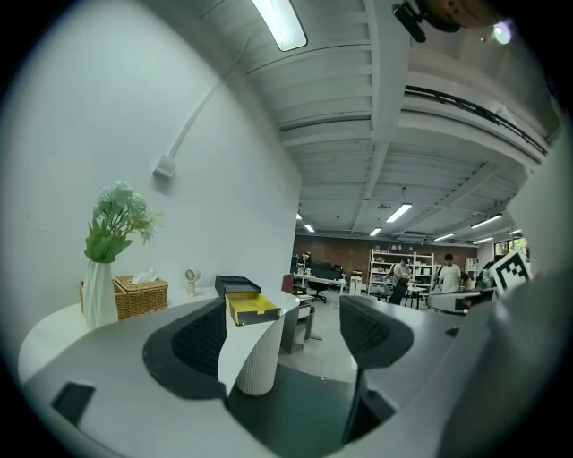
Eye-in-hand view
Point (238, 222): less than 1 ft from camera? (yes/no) No.
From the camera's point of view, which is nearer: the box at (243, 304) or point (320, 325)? The box at (243, 304).
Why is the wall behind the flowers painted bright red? It isn't red; it's white.
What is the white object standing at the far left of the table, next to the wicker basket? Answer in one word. Vase
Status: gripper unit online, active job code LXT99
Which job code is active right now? LXT99
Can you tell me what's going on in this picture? A fisheye view past a gripper's dark jaws shows a white table with flowers, a wicker container and an open black and yellow box, with people and shelves in a large workspace behind.
